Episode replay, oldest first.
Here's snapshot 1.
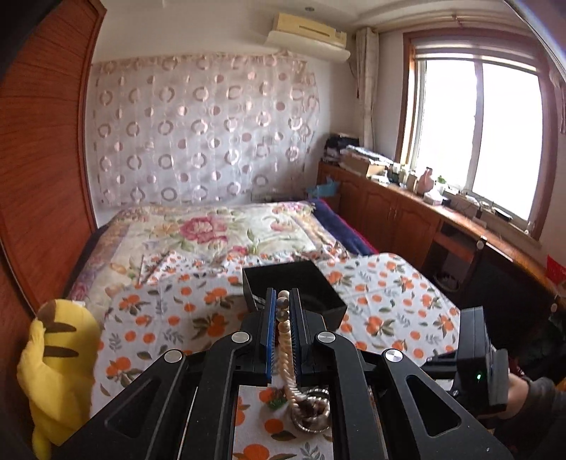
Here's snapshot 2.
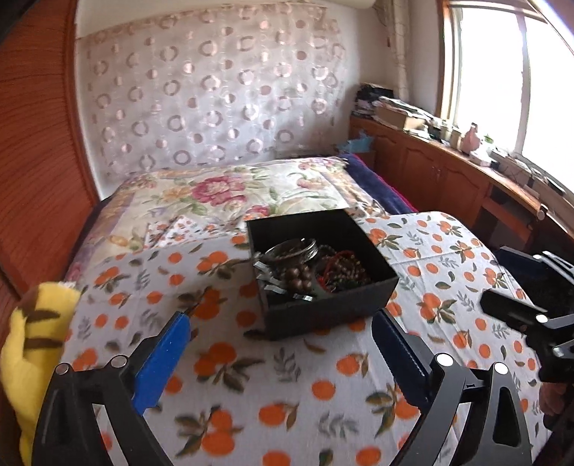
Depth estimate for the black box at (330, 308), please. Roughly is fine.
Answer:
I'd say 19 centimetres.
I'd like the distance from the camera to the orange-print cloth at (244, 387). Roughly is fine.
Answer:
Roughly 16 centimetres.
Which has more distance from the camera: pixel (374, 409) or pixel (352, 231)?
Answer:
Probably pixel (352, 231).
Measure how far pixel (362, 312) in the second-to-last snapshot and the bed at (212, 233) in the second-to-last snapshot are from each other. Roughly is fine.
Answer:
~93 centimetres
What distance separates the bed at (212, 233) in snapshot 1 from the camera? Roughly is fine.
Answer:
Roughly 111 centimetres from the viewpoint.
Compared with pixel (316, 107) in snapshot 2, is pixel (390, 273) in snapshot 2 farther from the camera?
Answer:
No
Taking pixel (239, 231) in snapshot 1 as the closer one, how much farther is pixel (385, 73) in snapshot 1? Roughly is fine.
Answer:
The gap is 40 centimetres.
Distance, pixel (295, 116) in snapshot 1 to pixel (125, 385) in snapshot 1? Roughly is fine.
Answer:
Somewhere around 230 centimetres.
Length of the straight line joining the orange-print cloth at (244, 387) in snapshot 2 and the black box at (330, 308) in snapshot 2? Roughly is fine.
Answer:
About 10 centimetres.
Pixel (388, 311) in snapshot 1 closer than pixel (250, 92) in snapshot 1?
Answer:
Yes
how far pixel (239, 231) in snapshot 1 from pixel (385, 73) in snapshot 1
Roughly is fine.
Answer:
roughly 215 centimetres
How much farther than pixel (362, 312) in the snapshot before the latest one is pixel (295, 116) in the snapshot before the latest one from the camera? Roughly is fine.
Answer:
Roughly 158 centimetres farther from the camera.
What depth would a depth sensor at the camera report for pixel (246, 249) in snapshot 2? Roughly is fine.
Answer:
Its depth is about 31 centimetres.
